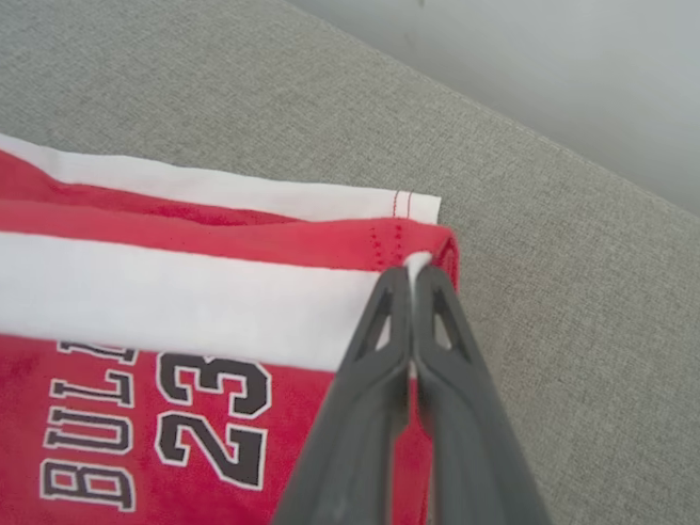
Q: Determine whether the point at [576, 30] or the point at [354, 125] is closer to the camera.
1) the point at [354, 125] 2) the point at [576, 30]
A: 1) the point at [354, 125]
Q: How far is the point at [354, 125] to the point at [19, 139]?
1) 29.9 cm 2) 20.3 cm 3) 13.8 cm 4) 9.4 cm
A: 3) 13.8 cm
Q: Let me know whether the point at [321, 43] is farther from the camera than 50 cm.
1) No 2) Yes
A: 1) No
